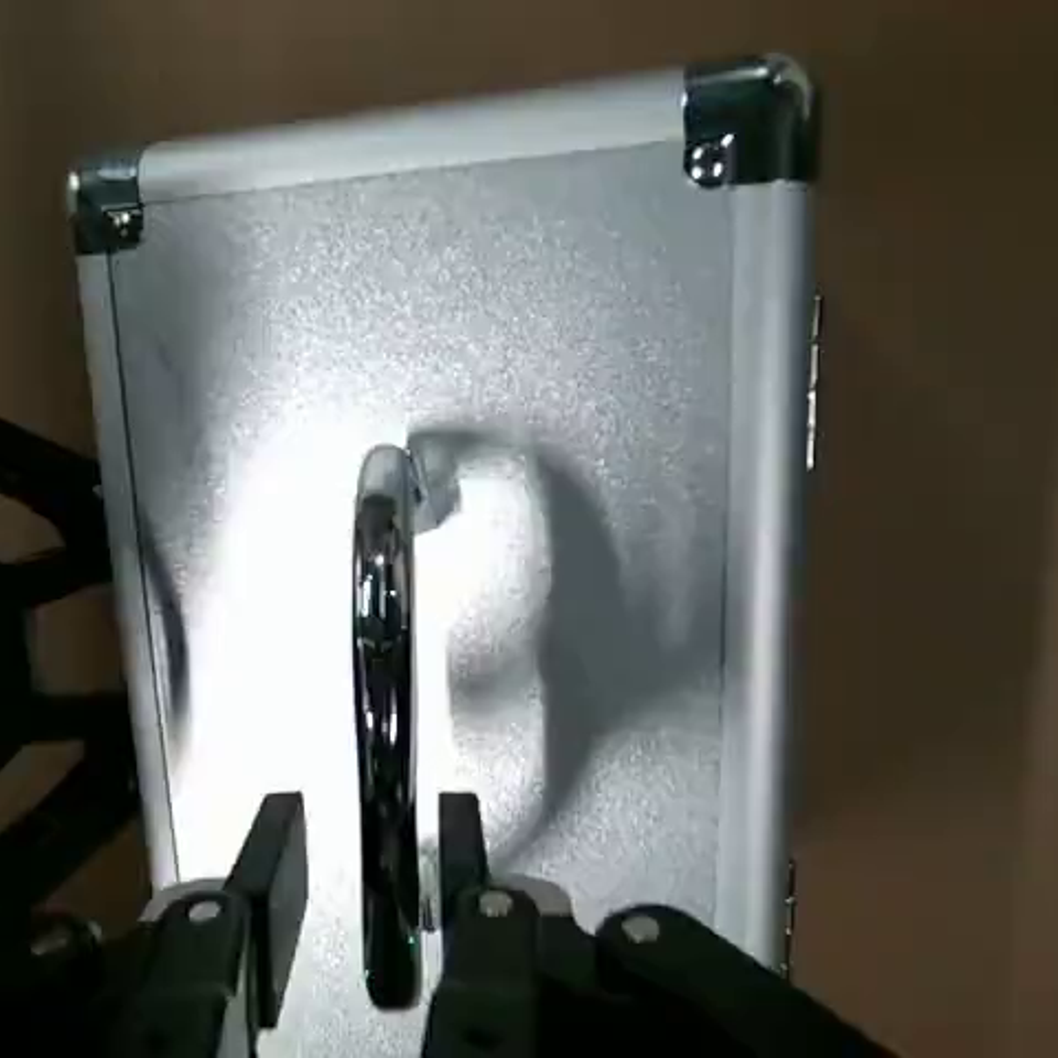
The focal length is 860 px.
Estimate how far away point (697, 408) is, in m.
0.16
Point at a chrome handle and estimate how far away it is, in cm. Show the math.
Pixel: (382, 662)
Opposite edges: (386, 446), (386, 1006)
Span in the image = 1006 − 446 = 560 px
Physical span ≈ 9.6 cm
Distance from the camera = focal length × physical span ÷ span in the image = 860 × 9.6 ÷ 560 = 14.7 cm
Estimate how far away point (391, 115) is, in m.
0.16
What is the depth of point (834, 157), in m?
0.28
